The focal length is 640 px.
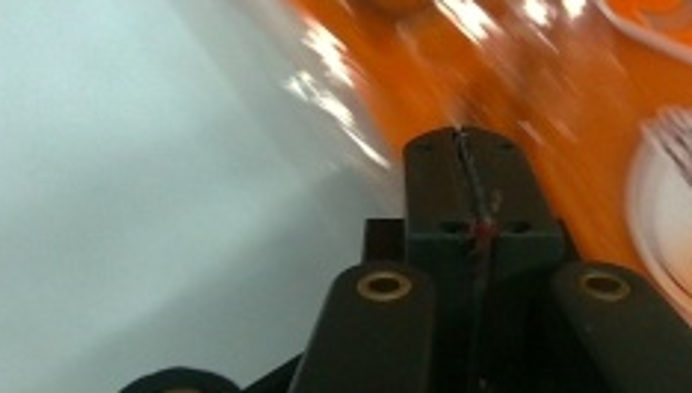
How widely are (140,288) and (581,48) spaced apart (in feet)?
0.30

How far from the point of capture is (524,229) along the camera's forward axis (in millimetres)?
80

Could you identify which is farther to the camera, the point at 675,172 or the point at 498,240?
the point at 675,172

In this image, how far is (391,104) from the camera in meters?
0.11

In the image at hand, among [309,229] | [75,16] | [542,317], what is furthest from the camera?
[75,16]

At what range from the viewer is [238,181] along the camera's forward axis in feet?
0.41

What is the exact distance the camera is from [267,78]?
0.12 meters

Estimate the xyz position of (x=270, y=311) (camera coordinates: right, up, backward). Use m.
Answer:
(-0.013, -0.020, -0.118)

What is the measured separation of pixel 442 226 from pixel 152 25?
8.4 cm

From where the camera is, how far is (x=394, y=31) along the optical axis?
0.378 ft

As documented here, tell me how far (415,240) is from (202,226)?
0.06m

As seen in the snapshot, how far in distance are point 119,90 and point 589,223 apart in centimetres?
9.2

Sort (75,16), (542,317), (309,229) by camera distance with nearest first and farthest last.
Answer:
(542,317) → (309,229) → (75,16)

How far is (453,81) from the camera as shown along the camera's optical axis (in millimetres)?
114

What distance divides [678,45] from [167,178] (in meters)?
0.10

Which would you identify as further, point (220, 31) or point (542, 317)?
point (220, 31)

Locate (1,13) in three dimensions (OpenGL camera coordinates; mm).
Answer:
(-69, 37, -133)

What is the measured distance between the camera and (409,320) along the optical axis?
6.7 centimetres

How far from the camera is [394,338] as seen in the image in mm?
64

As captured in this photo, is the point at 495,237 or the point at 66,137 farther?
the point at 66,137

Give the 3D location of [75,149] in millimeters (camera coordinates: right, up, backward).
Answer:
(-50, 9, -124)

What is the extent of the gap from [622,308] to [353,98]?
5.9cm

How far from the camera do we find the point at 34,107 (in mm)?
127
